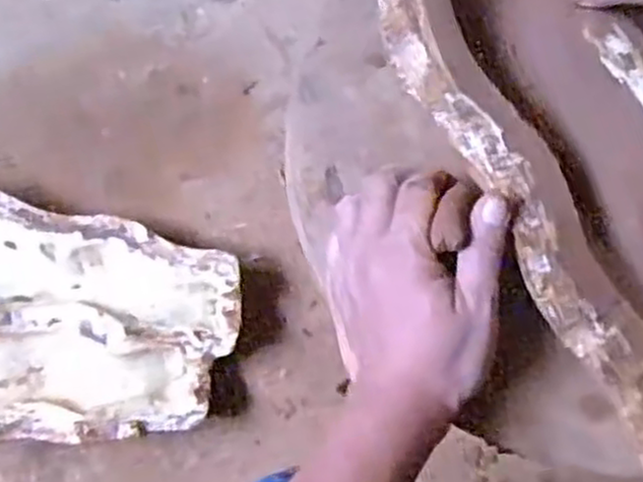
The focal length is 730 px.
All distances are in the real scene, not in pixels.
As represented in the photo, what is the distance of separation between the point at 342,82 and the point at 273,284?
11.62 inches

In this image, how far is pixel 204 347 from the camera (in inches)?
26.51

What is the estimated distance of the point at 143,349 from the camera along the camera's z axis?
0.672m

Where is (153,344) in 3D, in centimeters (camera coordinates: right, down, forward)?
(-15.3, 9.2, 67.2)

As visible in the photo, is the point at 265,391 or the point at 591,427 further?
the point at 265,391

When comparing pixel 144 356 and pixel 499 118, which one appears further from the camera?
pixel 144 356

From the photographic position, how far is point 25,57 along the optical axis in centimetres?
77.6

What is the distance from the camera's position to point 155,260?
690mm

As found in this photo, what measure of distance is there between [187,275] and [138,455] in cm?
17.2

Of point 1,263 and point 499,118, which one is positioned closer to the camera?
point 499,118

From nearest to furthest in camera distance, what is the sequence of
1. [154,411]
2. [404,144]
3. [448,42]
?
[448,42]
[404,144]
[154,411]

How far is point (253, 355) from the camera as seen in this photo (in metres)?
0.728

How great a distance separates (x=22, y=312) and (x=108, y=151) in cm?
18.6

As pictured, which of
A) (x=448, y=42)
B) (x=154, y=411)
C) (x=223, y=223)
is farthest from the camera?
(x=223, y=223)

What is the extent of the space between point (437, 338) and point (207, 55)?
1.597 feet

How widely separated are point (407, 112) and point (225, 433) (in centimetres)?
37.8

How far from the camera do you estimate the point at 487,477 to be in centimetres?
73.3

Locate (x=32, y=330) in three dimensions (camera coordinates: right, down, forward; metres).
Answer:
(-0.266, 0.080, 0.677)

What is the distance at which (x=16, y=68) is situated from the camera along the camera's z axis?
777 millimetres

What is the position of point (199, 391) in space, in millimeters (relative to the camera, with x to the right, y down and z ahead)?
(-111, 134, 680)

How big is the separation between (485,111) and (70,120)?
500mm

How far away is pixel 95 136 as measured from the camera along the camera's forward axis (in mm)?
759

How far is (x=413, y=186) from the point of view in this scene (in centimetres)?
41.6
